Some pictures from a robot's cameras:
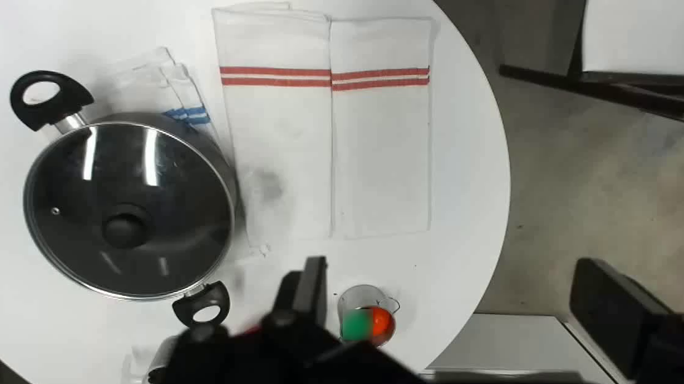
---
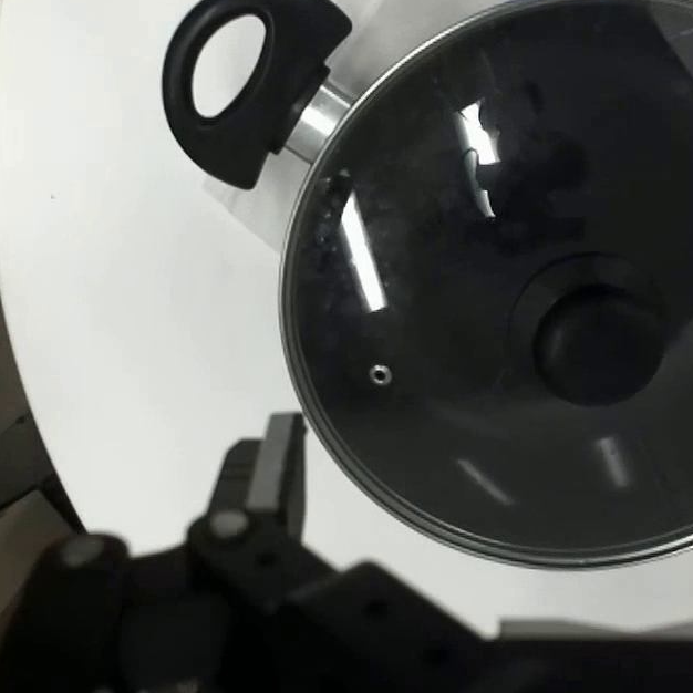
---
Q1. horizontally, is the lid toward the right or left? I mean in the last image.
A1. right

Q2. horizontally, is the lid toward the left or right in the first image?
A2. left

